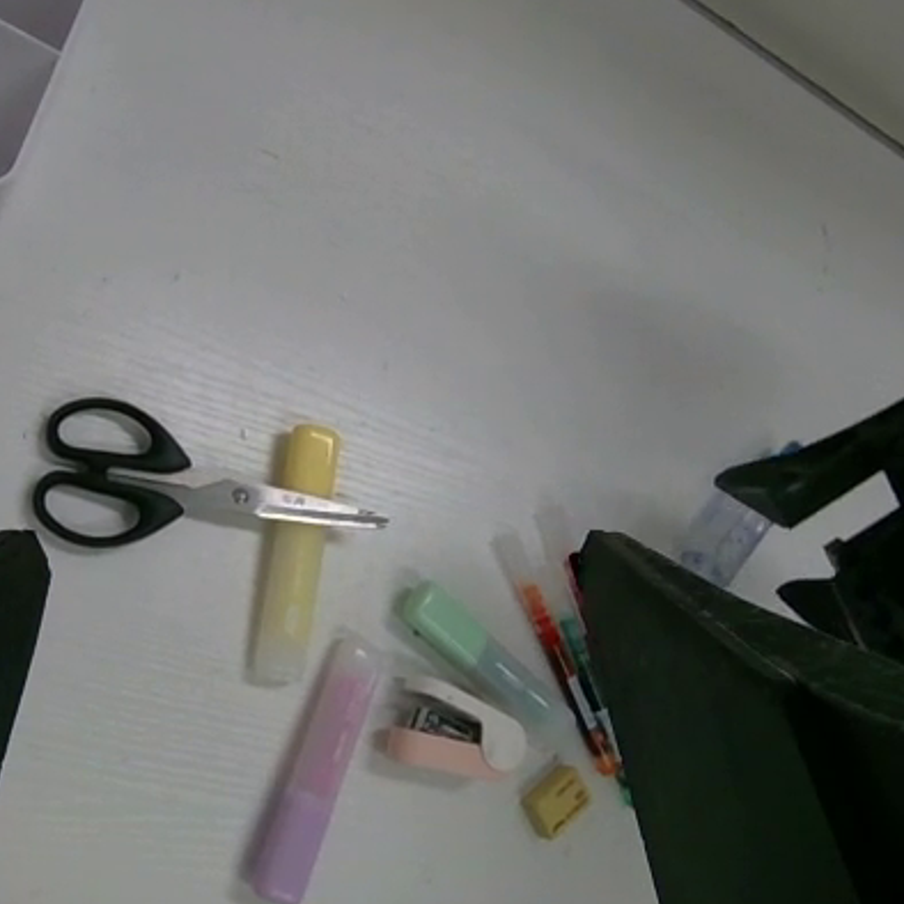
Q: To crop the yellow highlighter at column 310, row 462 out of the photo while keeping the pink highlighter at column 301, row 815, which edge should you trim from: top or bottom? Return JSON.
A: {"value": "top"}
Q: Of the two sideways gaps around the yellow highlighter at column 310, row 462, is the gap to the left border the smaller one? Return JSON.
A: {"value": "yes"}
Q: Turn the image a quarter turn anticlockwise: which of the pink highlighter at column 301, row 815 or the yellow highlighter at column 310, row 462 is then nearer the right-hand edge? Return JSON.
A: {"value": "the pink highlighter"}
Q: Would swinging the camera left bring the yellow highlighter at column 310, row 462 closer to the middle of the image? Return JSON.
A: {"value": "yes"}
